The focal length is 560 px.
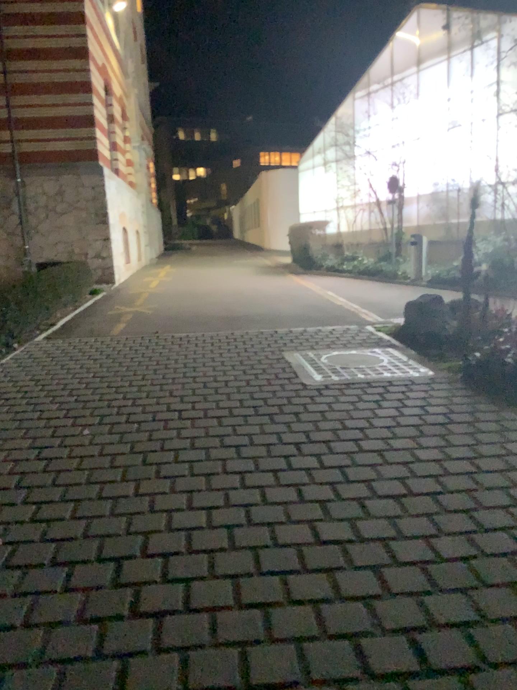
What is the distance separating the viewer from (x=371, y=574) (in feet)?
7.70

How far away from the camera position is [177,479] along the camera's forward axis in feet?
10.7

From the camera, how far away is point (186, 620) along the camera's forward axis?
6.85ft

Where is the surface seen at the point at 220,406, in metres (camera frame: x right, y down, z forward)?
(-0.29, 0.56, 4.52)

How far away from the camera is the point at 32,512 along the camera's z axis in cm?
293

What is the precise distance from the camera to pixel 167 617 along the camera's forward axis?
6.91 ft

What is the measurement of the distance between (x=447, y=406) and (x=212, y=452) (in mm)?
1937

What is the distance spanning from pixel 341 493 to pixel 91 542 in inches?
51.5

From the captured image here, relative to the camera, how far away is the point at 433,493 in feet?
9.91

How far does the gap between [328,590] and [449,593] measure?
1.55ft

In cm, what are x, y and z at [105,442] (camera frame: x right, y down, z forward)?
(-104, 71, 385)

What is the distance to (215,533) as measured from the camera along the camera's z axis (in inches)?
105

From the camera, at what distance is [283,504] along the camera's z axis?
2.96 metres

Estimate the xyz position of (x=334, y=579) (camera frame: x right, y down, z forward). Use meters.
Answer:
(0.31, 0.99, 2.32)

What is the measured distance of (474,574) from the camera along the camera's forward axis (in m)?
2.34

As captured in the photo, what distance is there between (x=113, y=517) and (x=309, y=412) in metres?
1.91

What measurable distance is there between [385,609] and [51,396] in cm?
362
